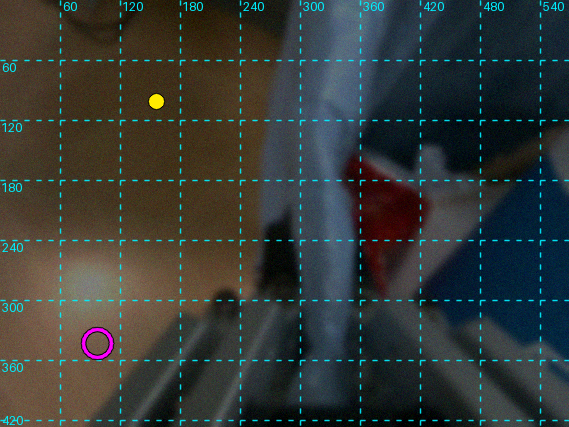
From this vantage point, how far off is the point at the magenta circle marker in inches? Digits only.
26.8
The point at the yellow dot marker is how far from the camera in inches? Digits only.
33.6
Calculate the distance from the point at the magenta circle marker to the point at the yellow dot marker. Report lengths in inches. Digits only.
20.2
